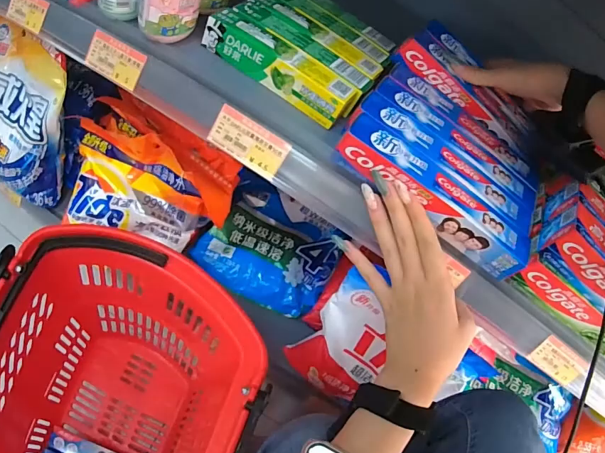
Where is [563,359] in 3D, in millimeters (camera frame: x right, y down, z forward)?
(260, 128, 364)

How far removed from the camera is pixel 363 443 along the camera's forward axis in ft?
0.95

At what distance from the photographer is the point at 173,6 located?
31.2 cm

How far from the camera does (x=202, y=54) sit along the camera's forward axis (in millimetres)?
363

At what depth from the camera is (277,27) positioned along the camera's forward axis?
36.0 cm

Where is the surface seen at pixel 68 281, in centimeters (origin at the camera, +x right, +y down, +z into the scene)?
(-29.0, 5.9, 48.1)

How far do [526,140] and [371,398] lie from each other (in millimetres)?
298

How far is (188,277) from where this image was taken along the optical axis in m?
0.47

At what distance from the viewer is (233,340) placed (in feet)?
1.50

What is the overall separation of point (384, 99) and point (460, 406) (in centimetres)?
34.3

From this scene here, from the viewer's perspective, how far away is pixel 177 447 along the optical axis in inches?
22.07

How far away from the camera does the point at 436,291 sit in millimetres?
325

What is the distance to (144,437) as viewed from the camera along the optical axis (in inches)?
25.10

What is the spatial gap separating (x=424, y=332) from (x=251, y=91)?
245 mm

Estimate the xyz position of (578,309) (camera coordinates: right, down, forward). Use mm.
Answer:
(252, 71, 337)
